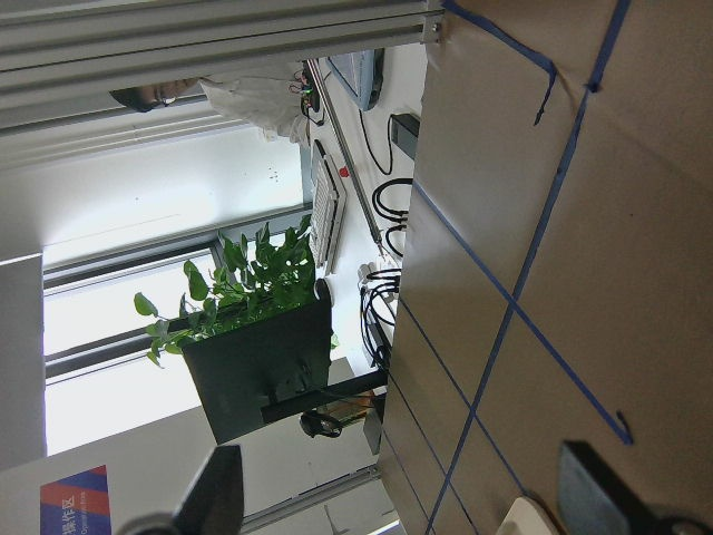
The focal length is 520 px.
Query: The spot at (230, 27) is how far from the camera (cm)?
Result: ~46.0 cm
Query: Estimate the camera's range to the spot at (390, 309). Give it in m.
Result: ~1.180 m
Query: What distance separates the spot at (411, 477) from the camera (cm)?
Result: ~112.5 cm
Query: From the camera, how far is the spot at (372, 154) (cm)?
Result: ~102.4 cm
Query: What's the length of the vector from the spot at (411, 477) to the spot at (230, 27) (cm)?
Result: ~97.2 cm
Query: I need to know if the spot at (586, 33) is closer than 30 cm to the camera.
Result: no
